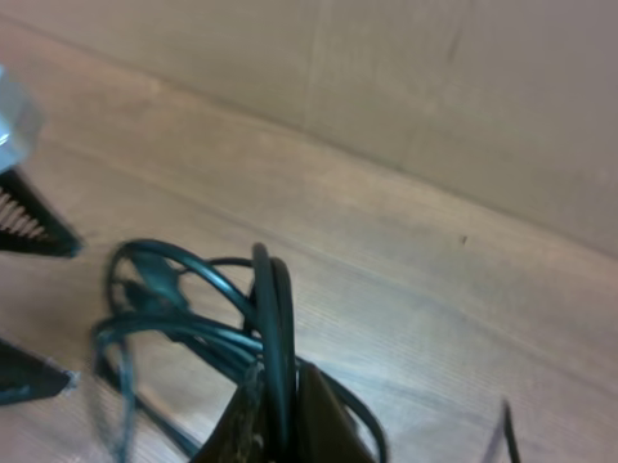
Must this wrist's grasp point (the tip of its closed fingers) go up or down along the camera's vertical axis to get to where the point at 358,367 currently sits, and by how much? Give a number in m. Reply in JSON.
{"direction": "down", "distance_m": 0.108}

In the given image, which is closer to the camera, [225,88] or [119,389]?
[119,389]

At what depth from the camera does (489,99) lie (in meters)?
0.435

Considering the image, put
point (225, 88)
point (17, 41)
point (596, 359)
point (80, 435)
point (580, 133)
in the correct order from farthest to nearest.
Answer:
point (17, 41) → point (225, 88) → point (596, 359) → point (580, 133) → point (80, 435)

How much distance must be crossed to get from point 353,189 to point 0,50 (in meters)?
0.600

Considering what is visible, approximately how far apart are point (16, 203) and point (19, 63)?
21.59 inches

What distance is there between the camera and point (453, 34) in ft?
1.303

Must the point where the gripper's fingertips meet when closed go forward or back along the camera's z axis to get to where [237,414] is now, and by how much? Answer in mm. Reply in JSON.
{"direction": "back", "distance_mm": 28}

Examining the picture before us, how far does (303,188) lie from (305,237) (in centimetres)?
7.2

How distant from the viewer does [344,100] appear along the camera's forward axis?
51.6cm

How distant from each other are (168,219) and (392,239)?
0.277 meters

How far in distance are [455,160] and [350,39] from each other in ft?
0.632

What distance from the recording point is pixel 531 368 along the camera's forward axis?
45.3cm

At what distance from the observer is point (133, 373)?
42.2cm

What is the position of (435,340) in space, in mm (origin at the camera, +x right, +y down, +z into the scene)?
(138, 119, 461)

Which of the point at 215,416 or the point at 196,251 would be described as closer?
the point at 215,416

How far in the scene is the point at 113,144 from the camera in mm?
561

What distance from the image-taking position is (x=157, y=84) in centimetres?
62.0

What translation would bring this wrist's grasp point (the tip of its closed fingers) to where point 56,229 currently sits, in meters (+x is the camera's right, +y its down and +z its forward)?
(-0.145, -0.036, 0.144)

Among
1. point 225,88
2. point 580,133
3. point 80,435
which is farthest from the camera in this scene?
point 225,88

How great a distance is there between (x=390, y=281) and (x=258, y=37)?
0.328 m

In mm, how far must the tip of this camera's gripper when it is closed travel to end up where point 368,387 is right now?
366

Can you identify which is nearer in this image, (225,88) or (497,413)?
(497,413)

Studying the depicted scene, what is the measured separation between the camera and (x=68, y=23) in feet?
2.018

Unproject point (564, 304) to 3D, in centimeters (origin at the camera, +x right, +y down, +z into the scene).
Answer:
(29.5, 8.4, 49.1)

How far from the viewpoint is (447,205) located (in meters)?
0.547

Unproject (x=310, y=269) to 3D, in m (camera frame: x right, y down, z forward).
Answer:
(0.002, 0.044, 0.492)
